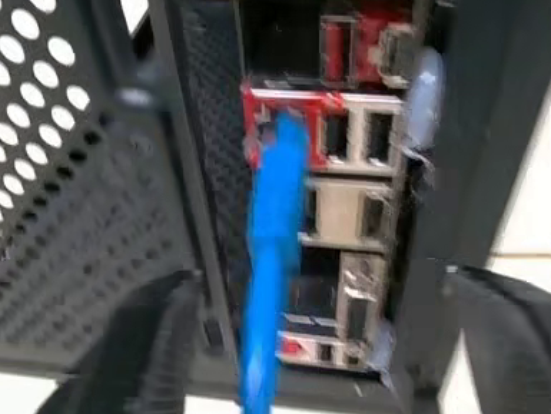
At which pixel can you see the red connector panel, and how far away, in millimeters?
(339, 136), 127 millimeters

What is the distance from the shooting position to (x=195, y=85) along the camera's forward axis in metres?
0.121

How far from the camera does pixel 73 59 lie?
0.114 metres

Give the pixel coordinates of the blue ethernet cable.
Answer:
[272, 252]

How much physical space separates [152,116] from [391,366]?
0.116 meters

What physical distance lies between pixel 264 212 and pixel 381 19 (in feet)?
0.139

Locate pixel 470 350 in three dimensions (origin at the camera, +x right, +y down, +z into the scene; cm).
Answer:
(3.4, 2.5, 9.7)

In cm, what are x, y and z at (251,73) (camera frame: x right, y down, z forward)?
(-0.5, -2.8, 11.9)

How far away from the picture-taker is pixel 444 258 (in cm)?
14.8

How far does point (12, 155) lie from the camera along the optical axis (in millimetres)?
133

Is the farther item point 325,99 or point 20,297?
point 20,297

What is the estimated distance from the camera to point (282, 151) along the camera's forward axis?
0.116 meters

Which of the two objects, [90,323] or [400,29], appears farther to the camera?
[90,323]

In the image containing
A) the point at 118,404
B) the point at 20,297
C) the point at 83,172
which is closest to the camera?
the point at 118,404

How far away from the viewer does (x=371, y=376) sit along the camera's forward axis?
191 millimetres

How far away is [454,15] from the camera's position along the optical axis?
104mm

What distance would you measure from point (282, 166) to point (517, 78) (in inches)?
1.90

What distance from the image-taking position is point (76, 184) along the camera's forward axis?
0.452 ft

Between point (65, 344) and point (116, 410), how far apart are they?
0.143m
